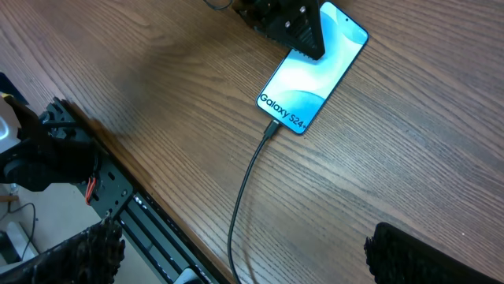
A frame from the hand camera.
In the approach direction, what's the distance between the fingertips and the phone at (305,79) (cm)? 26.6cm
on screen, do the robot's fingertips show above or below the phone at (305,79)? Below
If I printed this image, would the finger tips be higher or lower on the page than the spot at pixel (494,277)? Higher
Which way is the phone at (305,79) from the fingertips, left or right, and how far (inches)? Right: 2.8in
